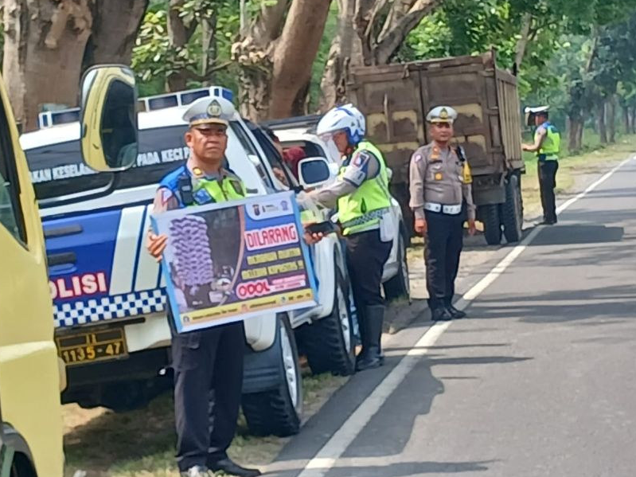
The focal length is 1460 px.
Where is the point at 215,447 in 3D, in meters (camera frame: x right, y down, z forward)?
(-0.51, 1.03, 7.24)

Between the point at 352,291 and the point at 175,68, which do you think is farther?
the point at 175,68

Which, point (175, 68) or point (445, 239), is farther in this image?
point (175, 68)

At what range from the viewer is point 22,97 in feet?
33.4

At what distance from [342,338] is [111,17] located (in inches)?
113

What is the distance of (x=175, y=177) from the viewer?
7.05m

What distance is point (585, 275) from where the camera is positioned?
15.6 metres

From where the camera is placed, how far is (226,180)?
282 inches

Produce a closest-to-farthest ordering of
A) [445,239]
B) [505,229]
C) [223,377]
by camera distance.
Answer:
1. [223,377]
2. [445,239]
3. [505,229]

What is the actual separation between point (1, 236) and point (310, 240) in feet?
14.0

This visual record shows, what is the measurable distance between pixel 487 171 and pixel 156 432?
11.3m

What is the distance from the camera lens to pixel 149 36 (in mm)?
18534

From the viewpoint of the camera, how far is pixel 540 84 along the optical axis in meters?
39.2

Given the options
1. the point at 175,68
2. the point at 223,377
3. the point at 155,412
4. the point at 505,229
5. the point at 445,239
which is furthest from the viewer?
the point at 505,229

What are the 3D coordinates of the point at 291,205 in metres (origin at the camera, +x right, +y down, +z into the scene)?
(-0.13, -0.16, 7.14)

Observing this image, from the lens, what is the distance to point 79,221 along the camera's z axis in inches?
288

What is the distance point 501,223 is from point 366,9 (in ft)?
17.7

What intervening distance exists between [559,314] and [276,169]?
4.03 m

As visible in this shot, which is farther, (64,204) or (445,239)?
(445,239)

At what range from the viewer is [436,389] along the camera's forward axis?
9288 mm

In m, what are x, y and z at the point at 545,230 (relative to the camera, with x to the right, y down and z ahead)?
(3.50, -0.12, 22.46)

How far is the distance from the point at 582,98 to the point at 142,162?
68.1m

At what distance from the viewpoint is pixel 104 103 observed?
181 inches
